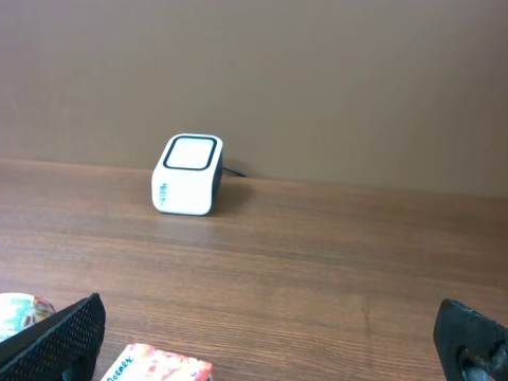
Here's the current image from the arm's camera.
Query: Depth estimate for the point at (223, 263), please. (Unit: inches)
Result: around 16.3 inches
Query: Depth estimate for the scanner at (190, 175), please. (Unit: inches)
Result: around 19.6 inches
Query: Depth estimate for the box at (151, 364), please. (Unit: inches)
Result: around 10.2 inches
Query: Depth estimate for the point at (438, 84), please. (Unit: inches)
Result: around 20.5 inches
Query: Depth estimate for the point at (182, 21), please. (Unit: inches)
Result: around 21.3 inches
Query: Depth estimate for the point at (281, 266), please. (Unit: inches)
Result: around 16.2 inches
